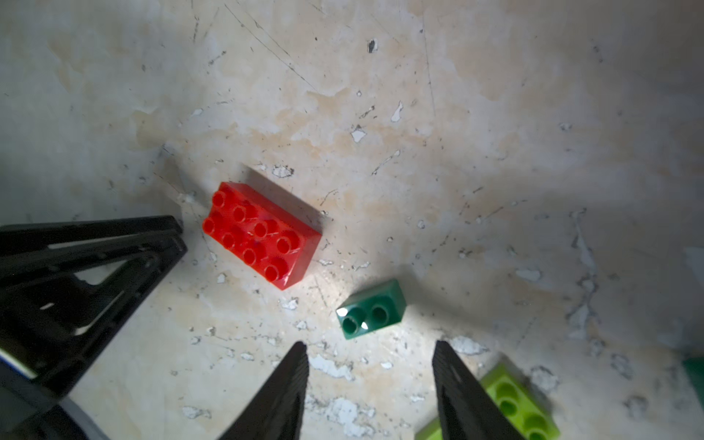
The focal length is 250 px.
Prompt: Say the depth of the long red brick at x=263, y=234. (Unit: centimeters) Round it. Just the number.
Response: 14

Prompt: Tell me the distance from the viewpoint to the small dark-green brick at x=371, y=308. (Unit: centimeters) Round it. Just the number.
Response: 12

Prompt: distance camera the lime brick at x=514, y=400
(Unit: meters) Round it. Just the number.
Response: 0.11

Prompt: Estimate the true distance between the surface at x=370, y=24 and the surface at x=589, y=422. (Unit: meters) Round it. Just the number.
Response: 0.21

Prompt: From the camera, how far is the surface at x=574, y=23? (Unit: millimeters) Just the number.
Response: 109

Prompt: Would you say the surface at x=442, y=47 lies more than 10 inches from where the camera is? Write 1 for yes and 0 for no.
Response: 0

